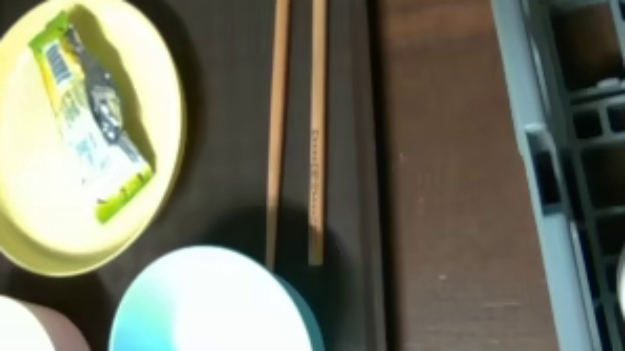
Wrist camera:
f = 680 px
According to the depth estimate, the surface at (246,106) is 39.4 cm from the camera.
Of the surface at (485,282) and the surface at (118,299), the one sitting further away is the surface at (118,299).
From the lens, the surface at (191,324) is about 38.5 cm away.
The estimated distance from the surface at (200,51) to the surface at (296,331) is 17.5 cm.
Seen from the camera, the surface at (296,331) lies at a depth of 36.2 cm.
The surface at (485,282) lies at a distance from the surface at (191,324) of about 16.1 cm.
